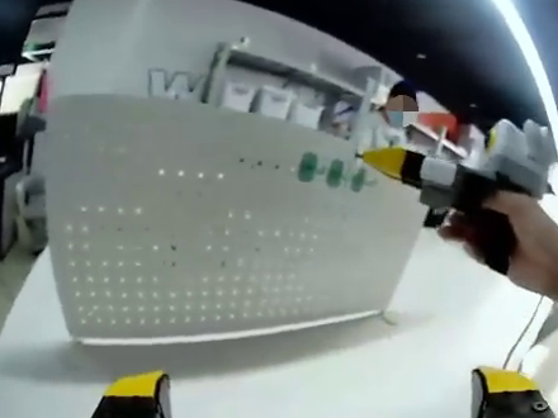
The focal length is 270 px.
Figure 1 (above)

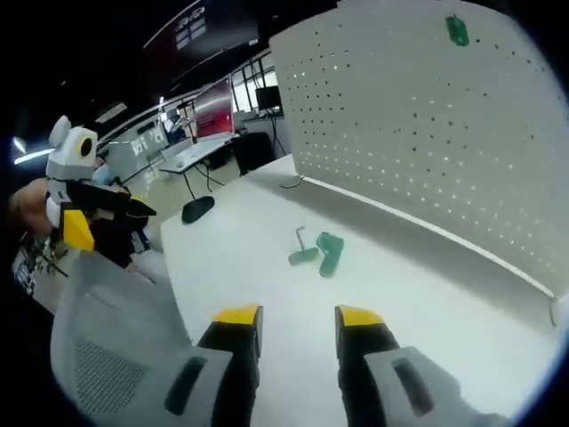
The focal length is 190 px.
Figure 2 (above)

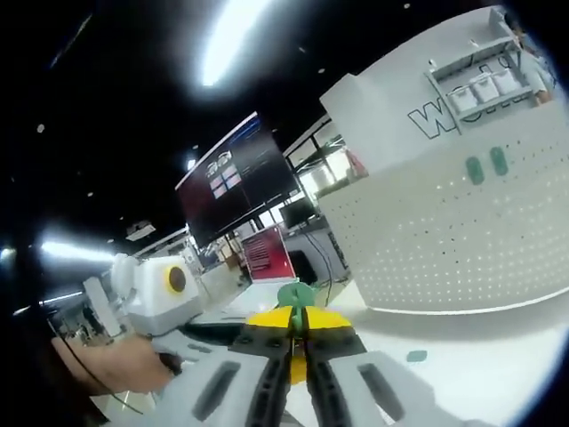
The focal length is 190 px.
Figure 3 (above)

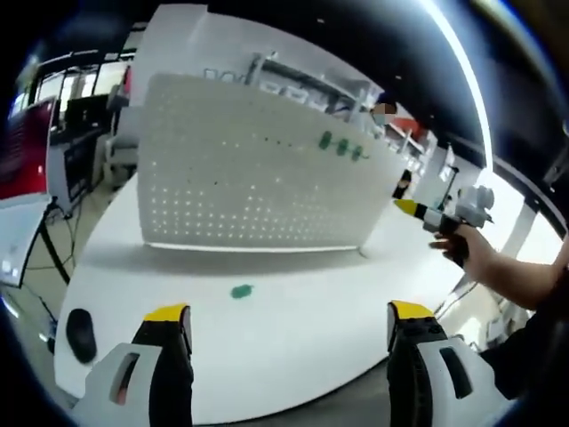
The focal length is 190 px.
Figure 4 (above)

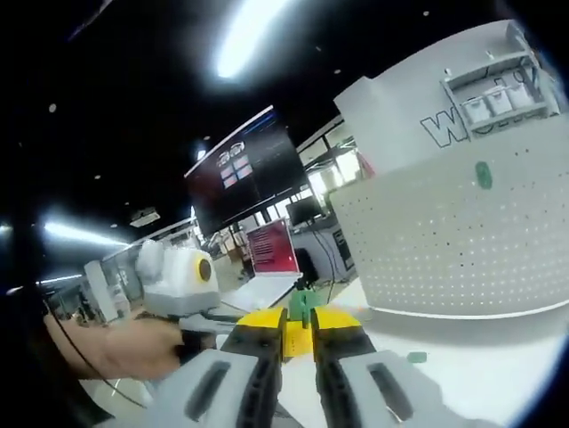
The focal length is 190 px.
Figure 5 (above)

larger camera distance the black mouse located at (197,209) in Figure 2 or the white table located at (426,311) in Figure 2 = The black mouse
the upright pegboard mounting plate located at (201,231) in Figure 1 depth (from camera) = 36.5 centimetres
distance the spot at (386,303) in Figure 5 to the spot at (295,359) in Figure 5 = 29.8 centimetres
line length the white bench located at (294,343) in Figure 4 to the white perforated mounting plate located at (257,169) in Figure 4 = 34.6 centimetres
